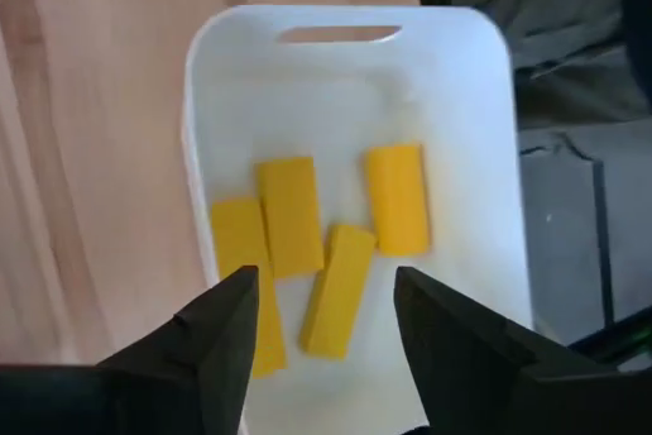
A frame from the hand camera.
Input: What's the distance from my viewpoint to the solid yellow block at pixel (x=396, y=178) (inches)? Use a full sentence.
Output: Measured from the camera, the solid yellow block at pixel (x=396, y=178) is 9.0 inches away.
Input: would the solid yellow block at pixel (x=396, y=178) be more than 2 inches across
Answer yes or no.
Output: no
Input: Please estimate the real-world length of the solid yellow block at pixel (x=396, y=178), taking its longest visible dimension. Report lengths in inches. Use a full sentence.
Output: The longest measurement of the solid yellow block at pixel (x=396, y=178) is around 2.5 inches.
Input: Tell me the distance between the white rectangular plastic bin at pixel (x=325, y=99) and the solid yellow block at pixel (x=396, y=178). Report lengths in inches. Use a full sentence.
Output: The actual distance between the white rectangular plastic bin at pixel (x=325, y=99) and the solid yellow block at pixel (x=396, y=178) is close to 2.3 inches.
